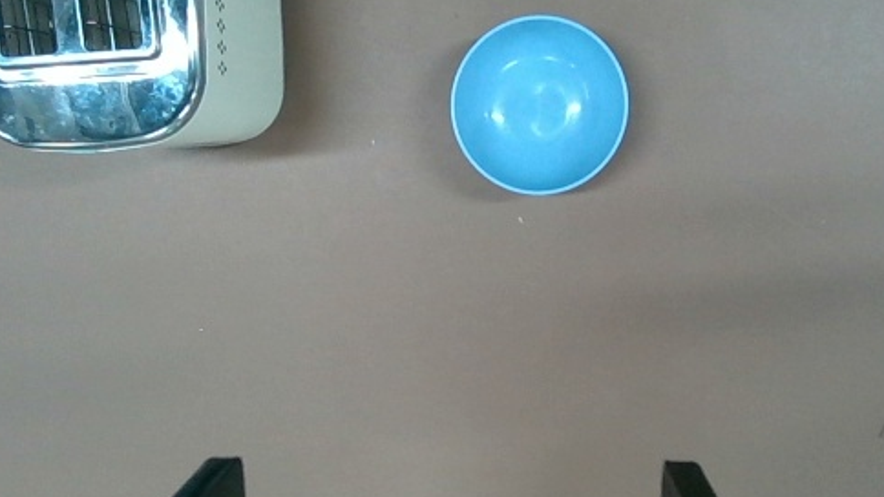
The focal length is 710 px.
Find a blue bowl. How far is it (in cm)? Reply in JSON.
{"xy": [537, 95], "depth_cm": 56.9}
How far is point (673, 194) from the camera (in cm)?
59.6
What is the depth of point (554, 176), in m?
0.569
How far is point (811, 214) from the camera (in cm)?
59.4
